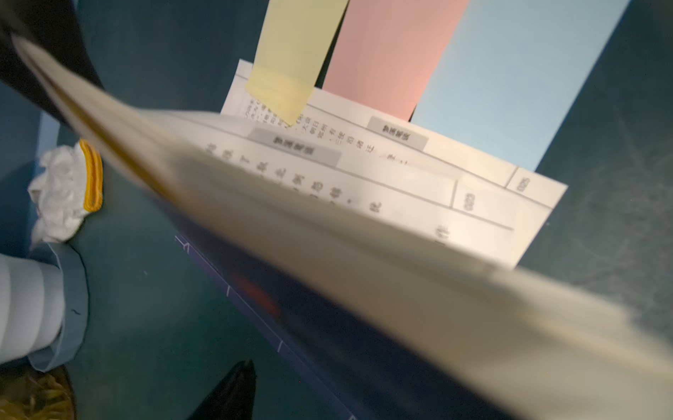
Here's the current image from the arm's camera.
Point 372,117 lies at roughly 12.4 cm from the camera.
In this image, the depth of point 596,253 is roughly 8.6 cm.
Along the camera's viewing axis, point 521,143 is 9.7 cm out.
